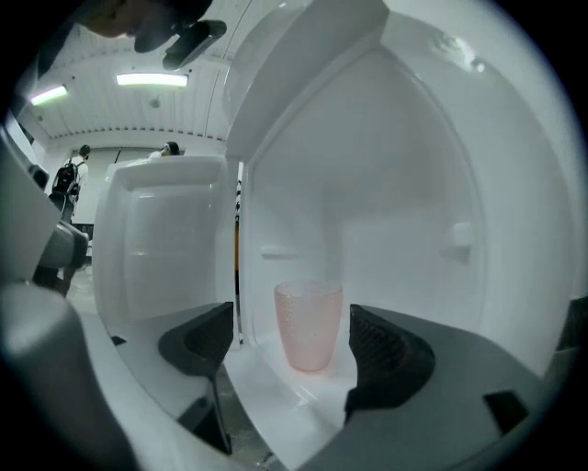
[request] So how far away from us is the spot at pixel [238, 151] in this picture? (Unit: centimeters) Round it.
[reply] 21
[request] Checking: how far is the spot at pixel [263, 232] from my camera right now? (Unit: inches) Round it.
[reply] 8
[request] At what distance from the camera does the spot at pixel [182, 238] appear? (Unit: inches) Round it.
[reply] 8
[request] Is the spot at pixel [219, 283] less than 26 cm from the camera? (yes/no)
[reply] yes
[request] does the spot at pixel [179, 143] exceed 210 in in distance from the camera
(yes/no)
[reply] no
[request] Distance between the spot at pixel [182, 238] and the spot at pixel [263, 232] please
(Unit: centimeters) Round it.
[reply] 15
